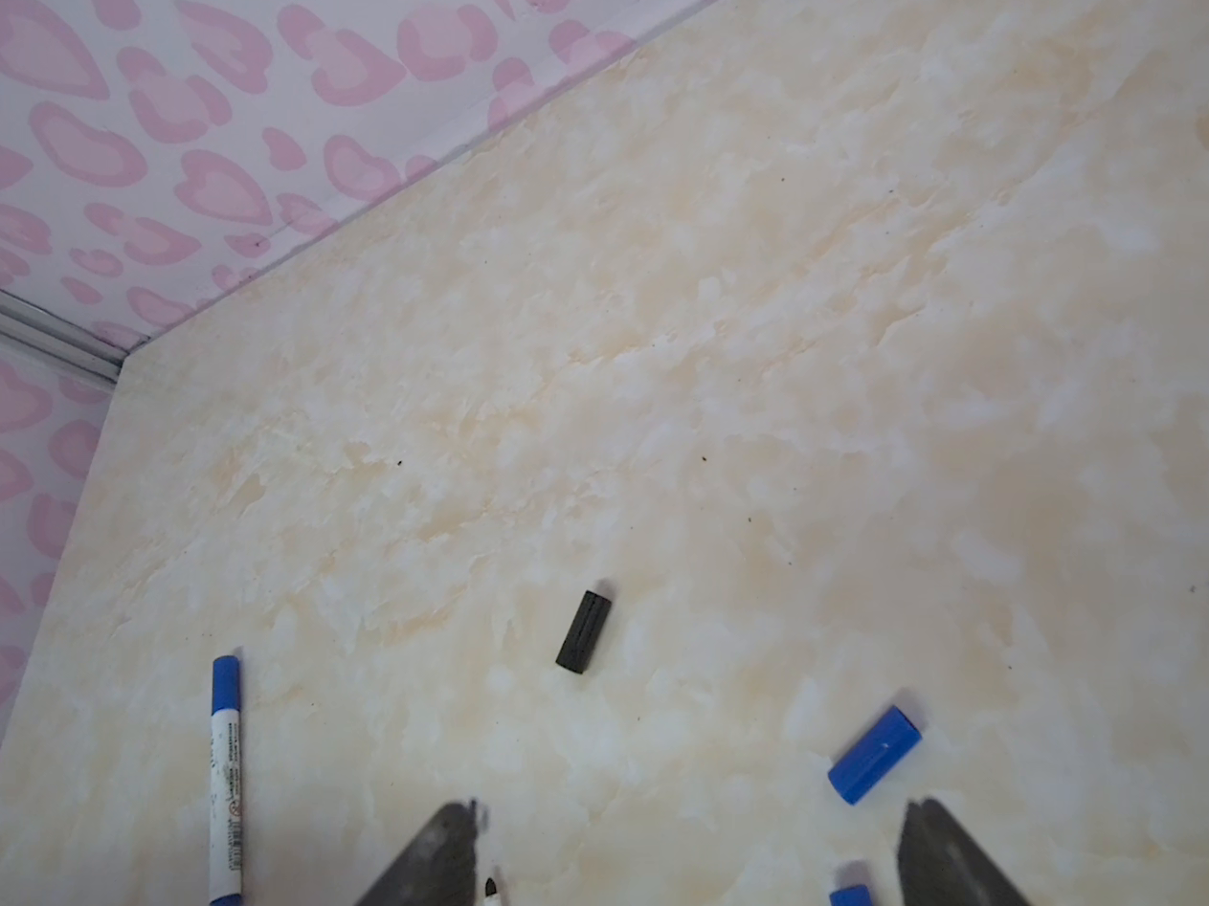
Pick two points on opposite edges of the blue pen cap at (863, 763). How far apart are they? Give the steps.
Physical size ≈ 3.4 cm
Edges: (837, 790), (909, 719)
Apparent size = √((909 − 837)² + (790 − 719)²) = 101 px
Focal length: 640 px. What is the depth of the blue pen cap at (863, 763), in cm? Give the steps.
Depth = focal length × physical size ÷ apparent size = 640 × 3.4 ÷ 101 = 21.5 cm
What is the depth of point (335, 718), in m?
0.362
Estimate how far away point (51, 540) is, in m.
0.644
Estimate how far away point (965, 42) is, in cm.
32.8
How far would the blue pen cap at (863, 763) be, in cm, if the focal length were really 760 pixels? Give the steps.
Depth = focal length × physical size ÷ apparent size = 760 × 3.4 ÷ 101 = 25.6 cm
